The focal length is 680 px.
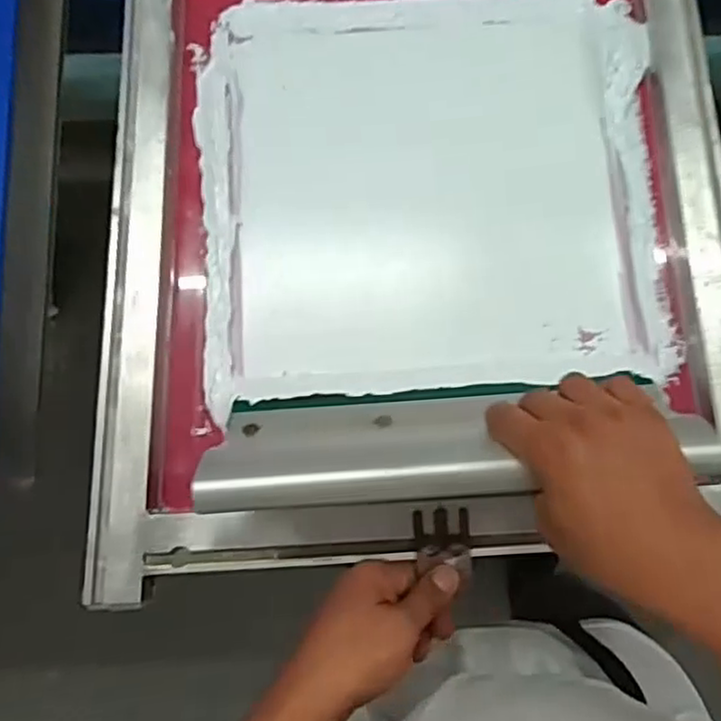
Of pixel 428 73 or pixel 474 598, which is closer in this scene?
pixel 428 73

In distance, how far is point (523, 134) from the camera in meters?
0.548

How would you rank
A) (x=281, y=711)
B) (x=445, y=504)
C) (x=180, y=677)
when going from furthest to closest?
(x=180, y=677)
(x=445, y=504)
(x=281, y=711)

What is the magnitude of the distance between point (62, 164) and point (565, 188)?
1.423 feet

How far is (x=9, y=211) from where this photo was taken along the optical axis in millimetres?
586

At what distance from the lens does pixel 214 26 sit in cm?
57.3

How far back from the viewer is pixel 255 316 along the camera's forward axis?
21.17 inches

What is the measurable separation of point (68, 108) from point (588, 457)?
0.532 m

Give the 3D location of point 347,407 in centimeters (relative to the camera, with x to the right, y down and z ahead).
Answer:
(-0.7, 3.1, 48.0)

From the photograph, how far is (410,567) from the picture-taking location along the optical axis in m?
0.469

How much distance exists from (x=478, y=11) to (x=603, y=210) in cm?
20.8

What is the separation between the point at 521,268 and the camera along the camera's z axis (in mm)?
541

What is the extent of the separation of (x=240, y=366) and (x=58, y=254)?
0.202m

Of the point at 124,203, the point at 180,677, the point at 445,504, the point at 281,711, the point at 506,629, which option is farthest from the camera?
the point at 180,677

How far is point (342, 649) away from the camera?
41.4cm

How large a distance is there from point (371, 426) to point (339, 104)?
0.932 feet

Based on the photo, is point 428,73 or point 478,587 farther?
point 478,587

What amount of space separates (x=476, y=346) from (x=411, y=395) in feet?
0.267

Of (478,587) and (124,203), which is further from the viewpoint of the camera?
(478,587)

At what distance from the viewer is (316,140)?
0.560m

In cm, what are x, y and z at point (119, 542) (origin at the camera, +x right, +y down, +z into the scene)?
(-16.2, 12.2, 49.0)

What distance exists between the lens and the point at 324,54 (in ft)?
1.873

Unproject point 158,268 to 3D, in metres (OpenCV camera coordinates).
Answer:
(-0.151, -0.071, 0.523)
